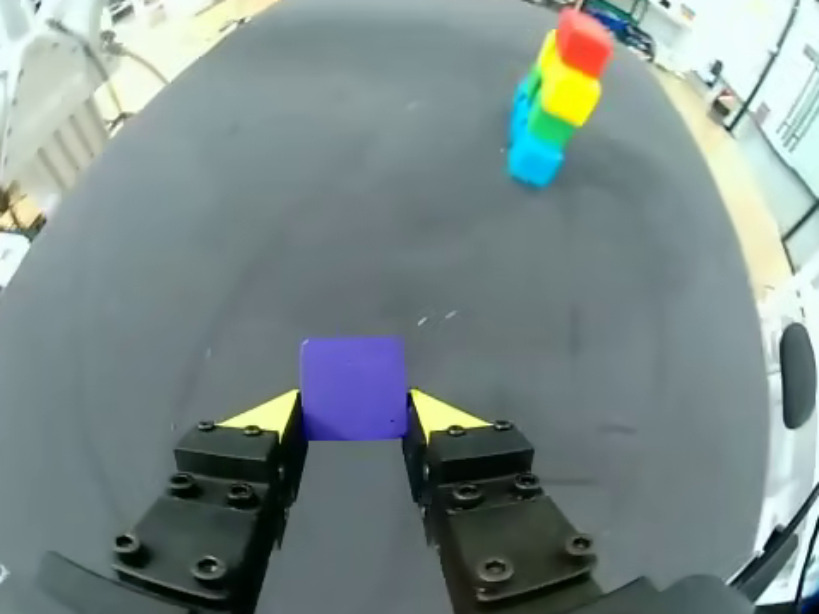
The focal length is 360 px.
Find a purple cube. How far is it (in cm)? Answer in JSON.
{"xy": [353, 388], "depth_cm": 9.3}
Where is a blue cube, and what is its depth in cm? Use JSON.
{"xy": [533, 160], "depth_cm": 23.5}
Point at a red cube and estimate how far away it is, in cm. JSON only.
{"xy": [583, 40], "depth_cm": 16.6}
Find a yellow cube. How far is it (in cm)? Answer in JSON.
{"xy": [571, 95], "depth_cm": 18.9}
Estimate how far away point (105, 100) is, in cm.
156.9
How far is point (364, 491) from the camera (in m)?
0.14
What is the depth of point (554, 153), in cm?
22.7
